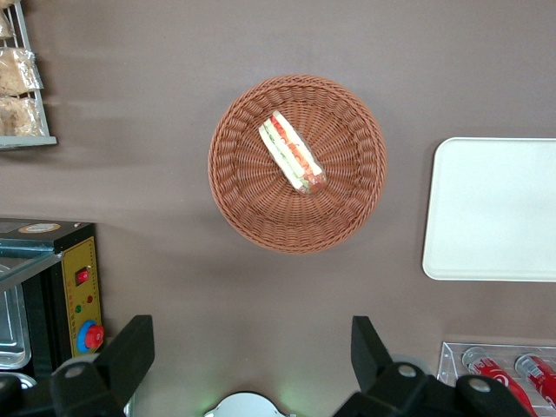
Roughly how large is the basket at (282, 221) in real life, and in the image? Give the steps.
Actual span ≈ 29.0 cm
Edge pixels: (297, 75), (297, 253)
Span in the image = 253 - 75 = 178 px
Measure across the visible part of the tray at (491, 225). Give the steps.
Actual span ≈ 26.6 cm
Edge pixels: (489, 279), (490, 138)
Span in the image = sqrt((490 - 489)^2 + (279 - 138)^2) = 141 px
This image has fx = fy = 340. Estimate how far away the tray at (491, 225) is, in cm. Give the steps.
Distance from the camera = focal length * actual span / span in the image = 340 * 26.6 / 141 = 64.1 cm
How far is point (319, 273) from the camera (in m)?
0.652
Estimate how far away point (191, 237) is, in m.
0.644
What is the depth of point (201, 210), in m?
0.631
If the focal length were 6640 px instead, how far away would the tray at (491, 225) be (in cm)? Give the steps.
Distance from the camera = focal length * actual span / span in the image = 6640 * 26.6 / 141 = 1252.7 cm
